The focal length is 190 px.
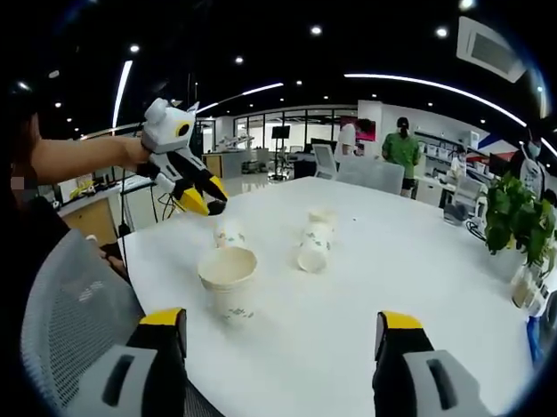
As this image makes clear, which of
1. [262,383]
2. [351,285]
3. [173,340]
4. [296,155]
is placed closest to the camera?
[173,340]

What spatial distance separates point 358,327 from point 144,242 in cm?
54.3

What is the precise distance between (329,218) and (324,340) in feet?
0.833

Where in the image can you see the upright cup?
(230, 280)

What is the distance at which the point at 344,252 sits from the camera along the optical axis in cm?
40.7

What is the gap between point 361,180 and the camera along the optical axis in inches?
44.56

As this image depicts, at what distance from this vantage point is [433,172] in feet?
11.837

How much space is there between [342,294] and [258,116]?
245.25 inches

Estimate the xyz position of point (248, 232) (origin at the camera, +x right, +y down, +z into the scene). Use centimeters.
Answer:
(-8.0, 6.5, 49.9)

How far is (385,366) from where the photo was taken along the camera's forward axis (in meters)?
0.050

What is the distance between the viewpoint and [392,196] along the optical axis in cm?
95.2

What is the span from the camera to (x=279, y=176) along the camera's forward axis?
5204 millimetres

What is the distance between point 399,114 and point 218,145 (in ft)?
17.443

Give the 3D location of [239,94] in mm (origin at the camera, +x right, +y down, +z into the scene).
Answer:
(-1094, -3270, 4566)

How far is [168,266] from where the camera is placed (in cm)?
33.7

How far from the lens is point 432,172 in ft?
11.870

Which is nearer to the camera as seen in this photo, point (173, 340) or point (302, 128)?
point (173, 340)

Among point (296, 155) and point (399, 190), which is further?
point (296, 155)
